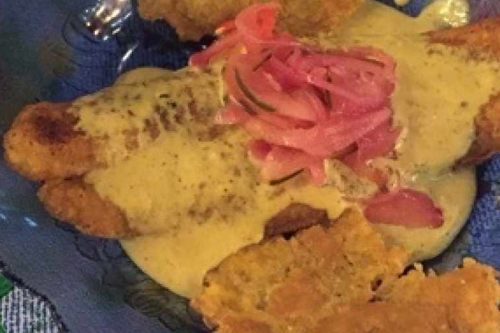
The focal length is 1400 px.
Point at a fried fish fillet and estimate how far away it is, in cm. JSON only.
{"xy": [499, 120], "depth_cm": 51.5}
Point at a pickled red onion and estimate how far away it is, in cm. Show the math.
Pixel: (303, 97)
Edge pixels: (210, 46), (393, 147)
Size in pixels = sqrt((393 - 210)**2 + (147 - 46)**2) = 209 px
Real size ~ 7.7 cm
Depth = focal length * real size / size in pixels = 1400 * 7.7 / 209 = 51.6 cm
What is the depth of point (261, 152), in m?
0.51
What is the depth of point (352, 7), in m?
0.56
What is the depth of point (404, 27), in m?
0.56
